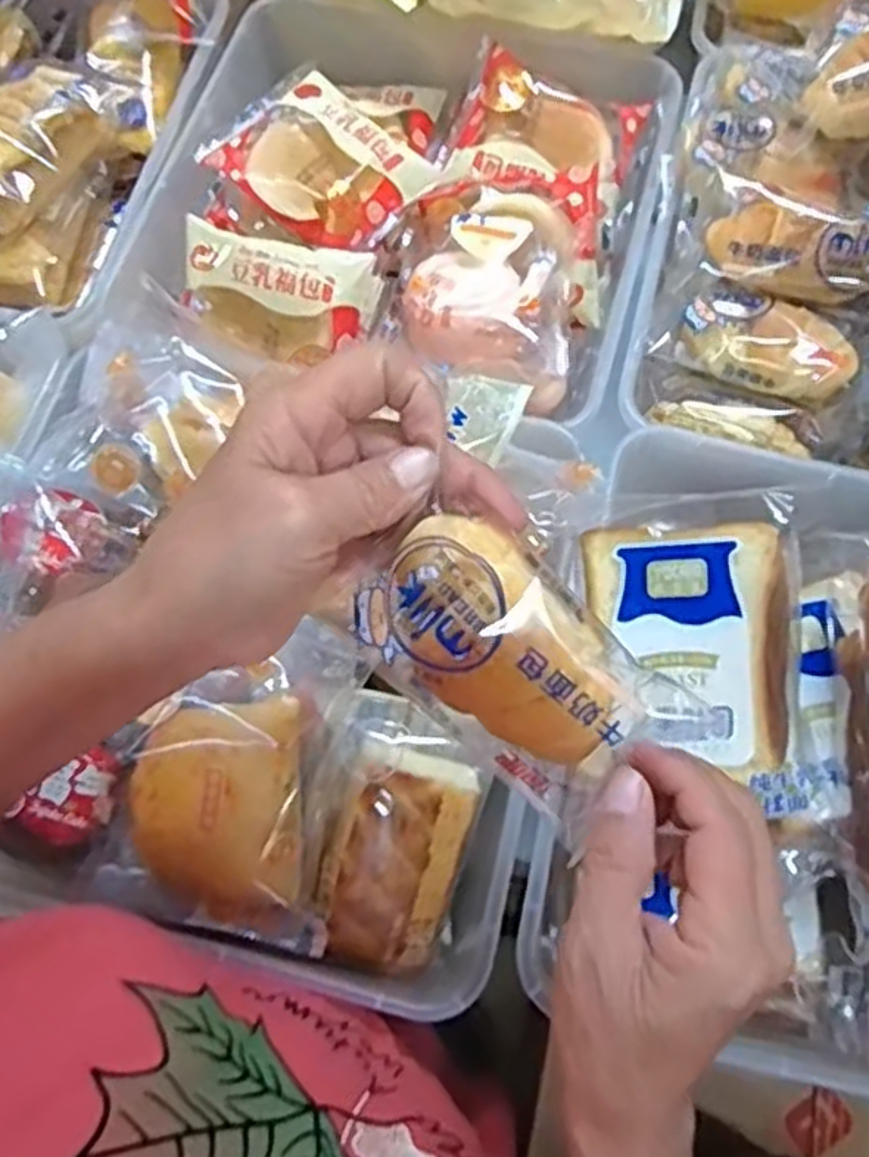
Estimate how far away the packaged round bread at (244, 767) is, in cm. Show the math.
Edge pixels: (309, 618), (231, 933)
True span ≈ 14.1 cm
Span in the image = √((309 - 231)² + (933 - 618)²) = 325 px
Focal length ≈ 920 px
Distance = focal length · true span / span in the image = 920 · 14.1 / 325 = 39.9 cm
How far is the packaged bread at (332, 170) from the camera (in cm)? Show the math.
Edge pixels: (200, 164), (433, 164)
True span ≈ 13.5 cm
Span in the image = 433 - 200 = 233 px
Distance = focal length · true span / span in the image = 920 · 13.5 / 233 = 53.3 cm
